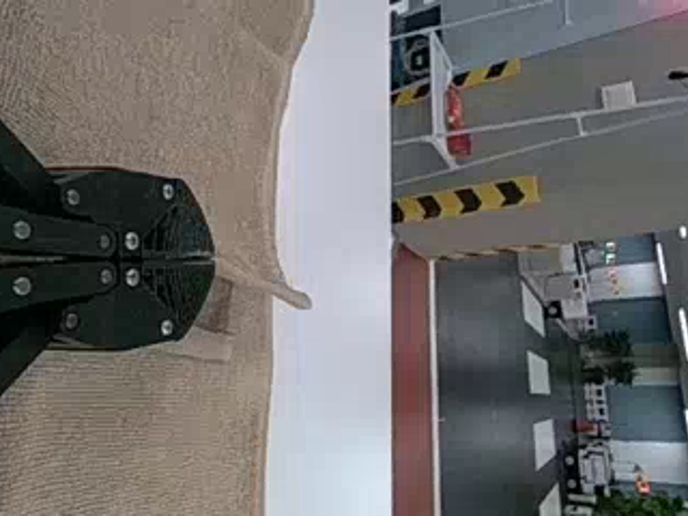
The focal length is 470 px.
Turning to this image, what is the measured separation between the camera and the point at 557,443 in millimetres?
7455

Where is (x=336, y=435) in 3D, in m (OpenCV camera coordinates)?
(-0.006, 0.146, 0.385)

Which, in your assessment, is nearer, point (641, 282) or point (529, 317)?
point (529, 317)

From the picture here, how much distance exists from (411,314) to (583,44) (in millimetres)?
1677

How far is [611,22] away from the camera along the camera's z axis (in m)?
1.976

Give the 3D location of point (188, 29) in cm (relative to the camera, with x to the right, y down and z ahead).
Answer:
(-9.2, -13.6, 28.1)

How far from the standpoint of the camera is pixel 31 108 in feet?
0.691

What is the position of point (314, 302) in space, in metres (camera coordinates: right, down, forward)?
(-0.023, 0.036, 0.383)

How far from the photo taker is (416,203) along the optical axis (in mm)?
2265

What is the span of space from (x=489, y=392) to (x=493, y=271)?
1.360 m

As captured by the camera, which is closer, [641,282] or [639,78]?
[639,78]

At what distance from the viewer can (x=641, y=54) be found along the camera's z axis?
1.878 metres

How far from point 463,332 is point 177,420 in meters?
3.626

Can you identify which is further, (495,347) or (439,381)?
(495,347)

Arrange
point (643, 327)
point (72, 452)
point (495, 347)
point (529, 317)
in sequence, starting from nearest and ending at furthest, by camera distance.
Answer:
point (72, 452) < point (495, 347) < point (529, 317) < point (643, 327)

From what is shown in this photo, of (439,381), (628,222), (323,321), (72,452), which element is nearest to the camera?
(72,452)

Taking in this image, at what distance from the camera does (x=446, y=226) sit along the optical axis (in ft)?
7.901

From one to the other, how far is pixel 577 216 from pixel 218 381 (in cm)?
228.2

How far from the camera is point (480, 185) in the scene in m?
2.095

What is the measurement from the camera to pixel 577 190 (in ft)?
6.373

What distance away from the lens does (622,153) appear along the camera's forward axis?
1.822 m

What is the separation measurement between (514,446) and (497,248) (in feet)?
10.019

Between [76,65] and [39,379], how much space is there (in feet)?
0.476
